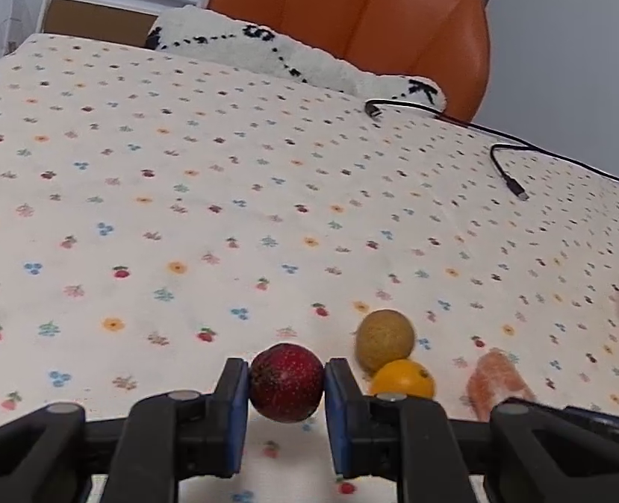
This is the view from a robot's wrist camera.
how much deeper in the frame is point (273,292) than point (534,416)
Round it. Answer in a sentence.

From the camera, point (273,292) is more distant than point (534,416) by 6 inches.

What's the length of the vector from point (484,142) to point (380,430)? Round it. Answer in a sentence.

The Euclidean distance from point (484,142) to point (380,430) measures 20 inches.

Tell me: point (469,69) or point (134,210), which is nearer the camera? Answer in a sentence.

Of point (469,69) and point (134,210), the shallower in depth is point (134,210).

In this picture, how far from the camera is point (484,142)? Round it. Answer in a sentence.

In camera coordinates, point (484,142) has a depth of 22 inches.

